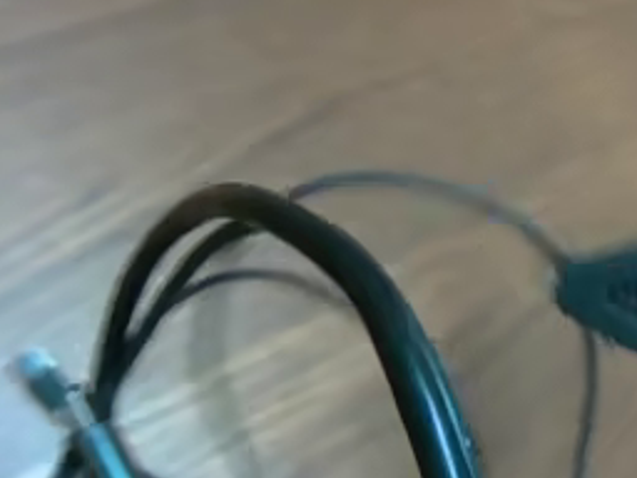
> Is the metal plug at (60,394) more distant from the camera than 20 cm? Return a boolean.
true
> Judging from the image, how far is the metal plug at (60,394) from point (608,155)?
44.8 cm
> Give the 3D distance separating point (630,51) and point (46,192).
51.2 cm
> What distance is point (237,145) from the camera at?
52.3 cm
